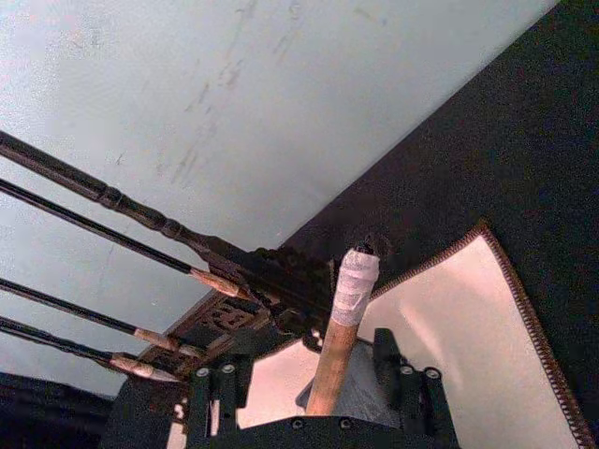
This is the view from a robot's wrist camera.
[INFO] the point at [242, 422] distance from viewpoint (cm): 37
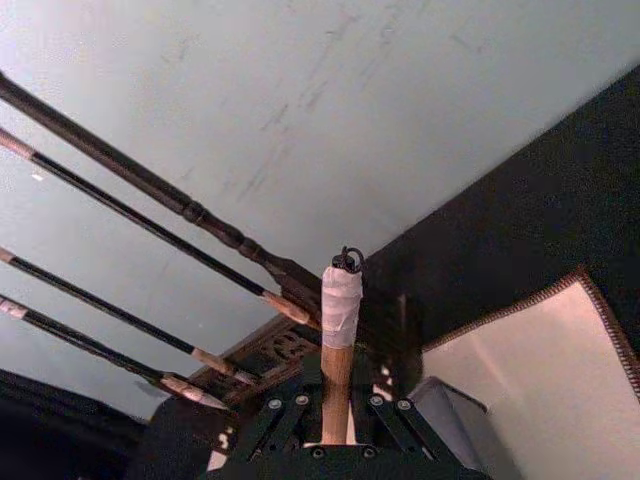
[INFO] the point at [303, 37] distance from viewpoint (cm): 31
